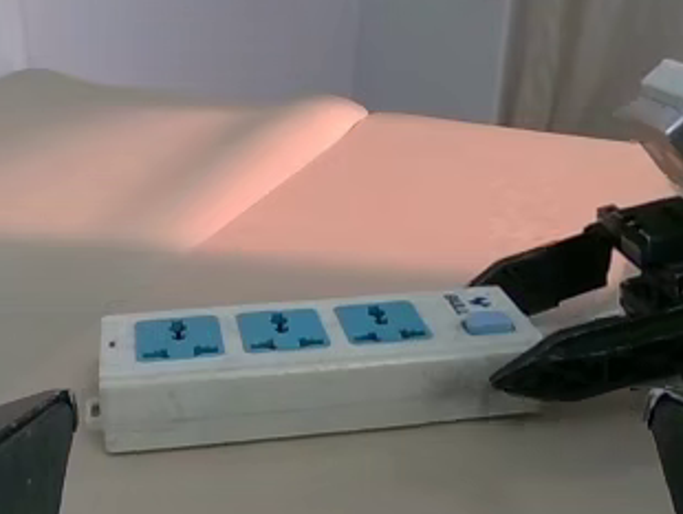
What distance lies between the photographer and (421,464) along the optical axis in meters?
0.329

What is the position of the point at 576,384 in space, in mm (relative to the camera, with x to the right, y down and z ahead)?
(92, 51, 341)

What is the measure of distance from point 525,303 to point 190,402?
0.167 meters

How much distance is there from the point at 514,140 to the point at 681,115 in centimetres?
42.9

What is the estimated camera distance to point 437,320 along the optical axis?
1.196 ft

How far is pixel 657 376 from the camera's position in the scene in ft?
1.134

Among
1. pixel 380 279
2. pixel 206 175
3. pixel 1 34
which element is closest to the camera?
pixel 380 279

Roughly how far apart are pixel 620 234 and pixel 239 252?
9.04 inches

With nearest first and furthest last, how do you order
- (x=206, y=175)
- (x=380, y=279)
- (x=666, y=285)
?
(x=666, y=285)
(x=380, y=279)
(x=206, y=175)

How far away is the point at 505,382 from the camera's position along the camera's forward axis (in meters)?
0.341

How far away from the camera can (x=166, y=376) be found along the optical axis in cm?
32.9

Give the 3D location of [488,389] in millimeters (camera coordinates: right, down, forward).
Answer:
(60, 55, 353)

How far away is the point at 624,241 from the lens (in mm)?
384

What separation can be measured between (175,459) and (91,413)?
51 mm

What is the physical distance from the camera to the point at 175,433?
0.333m

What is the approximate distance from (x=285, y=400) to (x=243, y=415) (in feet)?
0.058

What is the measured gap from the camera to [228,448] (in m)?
0.339

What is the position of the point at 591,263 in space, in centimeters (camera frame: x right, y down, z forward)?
(11.5, 0.4, 40.8)

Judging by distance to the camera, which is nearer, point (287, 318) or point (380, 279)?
point (287, 318)

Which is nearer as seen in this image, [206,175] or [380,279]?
[380,279]

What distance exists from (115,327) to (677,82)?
245 millimetres

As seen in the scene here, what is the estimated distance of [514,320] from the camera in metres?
0.365
